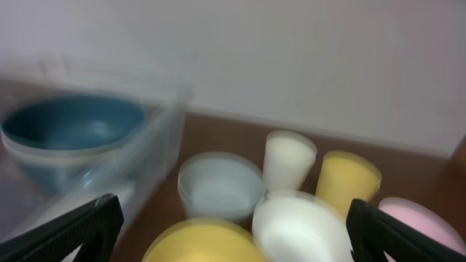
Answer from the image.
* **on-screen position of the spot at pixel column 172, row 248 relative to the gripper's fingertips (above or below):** below
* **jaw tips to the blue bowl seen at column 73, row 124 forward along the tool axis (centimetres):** 26.9
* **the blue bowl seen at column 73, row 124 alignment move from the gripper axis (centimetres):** left 25.3, then down 7.6
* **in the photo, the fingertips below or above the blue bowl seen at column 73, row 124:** below
